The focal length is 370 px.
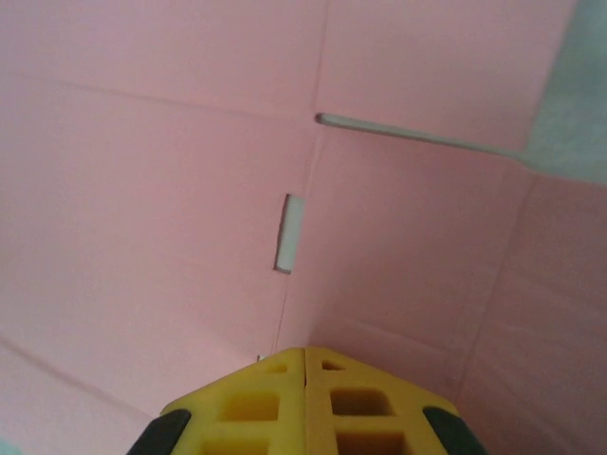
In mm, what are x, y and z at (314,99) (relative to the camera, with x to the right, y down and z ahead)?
(4, -30, 86)

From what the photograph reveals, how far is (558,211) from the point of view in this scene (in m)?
0.071

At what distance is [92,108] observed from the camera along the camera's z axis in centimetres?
11.2

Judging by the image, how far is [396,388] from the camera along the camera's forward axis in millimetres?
69

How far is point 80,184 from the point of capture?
0.119 metres

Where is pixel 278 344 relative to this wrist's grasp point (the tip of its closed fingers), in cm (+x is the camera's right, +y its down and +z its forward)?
(-0.7, -0.4, 0.6)

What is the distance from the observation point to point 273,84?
0.292 ft

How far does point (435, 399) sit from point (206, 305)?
0.066 m

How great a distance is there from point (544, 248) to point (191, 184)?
0.085 metres

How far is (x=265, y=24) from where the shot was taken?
8.8cm

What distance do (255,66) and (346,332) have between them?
0.069 meters

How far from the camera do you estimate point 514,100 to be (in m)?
0.071

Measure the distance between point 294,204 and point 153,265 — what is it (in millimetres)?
51

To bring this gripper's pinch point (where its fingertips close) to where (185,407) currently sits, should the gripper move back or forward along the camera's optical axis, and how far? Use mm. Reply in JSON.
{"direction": "back", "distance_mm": 29}

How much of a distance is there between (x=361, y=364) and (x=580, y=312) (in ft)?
0.144

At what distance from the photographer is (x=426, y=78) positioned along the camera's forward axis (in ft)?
0.250

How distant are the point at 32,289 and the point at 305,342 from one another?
10.8 centimetres

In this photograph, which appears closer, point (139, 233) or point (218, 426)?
point (218, 426)

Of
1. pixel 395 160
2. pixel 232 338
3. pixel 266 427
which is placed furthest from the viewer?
pixel 232 338

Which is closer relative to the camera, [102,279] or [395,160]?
[395,160]

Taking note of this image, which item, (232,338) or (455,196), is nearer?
(455,196)

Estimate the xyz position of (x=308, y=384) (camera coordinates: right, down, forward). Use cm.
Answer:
(0.2, 3.0, 7.1)

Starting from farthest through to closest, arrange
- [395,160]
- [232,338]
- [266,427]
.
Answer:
1. [232,338]
2. [395,160]
3. [266,427]

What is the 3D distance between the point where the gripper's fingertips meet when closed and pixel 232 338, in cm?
2.4

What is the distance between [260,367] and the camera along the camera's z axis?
0.079 m

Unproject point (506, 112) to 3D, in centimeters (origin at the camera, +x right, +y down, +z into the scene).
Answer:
(4.0, -2.3, 7.2)

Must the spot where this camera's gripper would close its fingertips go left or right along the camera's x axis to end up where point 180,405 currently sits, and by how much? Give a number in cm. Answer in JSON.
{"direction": "left", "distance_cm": 2.2}
